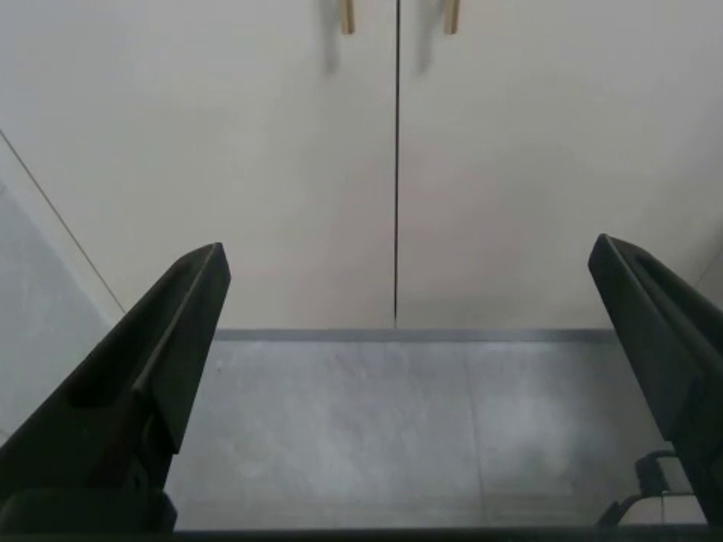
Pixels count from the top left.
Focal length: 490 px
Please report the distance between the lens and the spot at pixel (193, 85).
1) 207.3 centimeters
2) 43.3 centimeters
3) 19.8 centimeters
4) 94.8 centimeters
2
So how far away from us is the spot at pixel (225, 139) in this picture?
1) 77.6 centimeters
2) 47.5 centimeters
2
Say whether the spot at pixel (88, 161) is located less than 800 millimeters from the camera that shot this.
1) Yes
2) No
1
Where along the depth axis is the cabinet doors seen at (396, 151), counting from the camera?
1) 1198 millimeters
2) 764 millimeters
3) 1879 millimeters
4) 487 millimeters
4
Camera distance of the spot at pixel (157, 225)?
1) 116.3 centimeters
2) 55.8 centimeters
2
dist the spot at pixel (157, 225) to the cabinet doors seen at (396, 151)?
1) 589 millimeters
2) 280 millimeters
2
